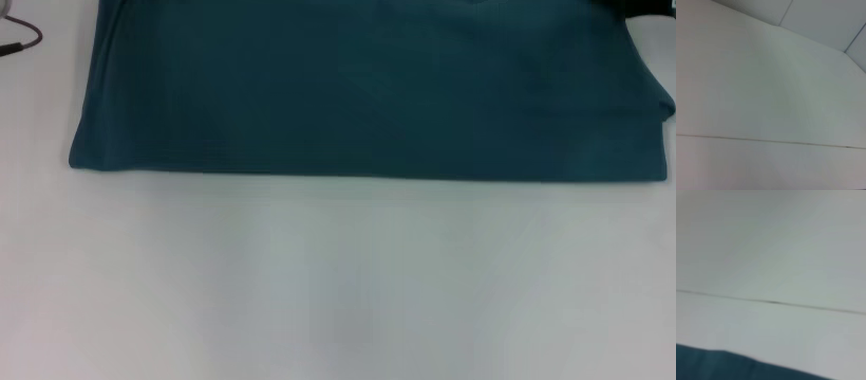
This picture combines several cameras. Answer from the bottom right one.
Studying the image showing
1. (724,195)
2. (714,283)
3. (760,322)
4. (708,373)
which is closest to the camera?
(708,373)

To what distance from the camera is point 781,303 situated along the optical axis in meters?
0.393

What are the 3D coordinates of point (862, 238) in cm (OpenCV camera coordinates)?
(13.8, -6.9, 49.2)

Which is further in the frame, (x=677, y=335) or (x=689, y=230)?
(x=689, y=230)

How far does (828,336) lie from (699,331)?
0.485ft

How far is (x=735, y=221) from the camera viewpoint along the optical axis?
2.077ft

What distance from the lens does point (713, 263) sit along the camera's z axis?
50.6 cm

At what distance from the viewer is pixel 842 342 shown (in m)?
0.324

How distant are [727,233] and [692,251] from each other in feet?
0.254

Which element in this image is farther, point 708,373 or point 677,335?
point 677,335

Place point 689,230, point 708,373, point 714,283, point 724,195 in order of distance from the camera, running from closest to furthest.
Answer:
1. point 708,373
2. point 714,283
3. point 689,230
4. point 724,195

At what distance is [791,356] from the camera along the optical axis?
320mm

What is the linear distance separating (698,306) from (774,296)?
10.0 centimetres

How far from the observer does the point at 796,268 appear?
1.484 feet

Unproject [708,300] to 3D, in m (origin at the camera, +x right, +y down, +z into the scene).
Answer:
(-0.082, 0.020, 0.422)

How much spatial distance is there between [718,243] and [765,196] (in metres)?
0.221

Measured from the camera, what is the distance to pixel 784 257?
485 mm

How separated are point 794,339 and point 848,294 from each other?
96mm

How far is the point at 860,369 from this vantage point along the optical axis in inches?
11.61

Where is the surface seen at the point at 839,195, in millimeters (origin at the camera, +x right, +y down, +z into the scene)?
(136, -178, 652)

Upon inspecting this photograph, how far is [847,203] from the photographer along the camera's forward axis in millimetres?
612

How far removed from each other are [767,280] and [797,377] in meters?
0.173

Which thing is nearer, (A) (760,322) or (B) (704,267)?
(A) (760,322)
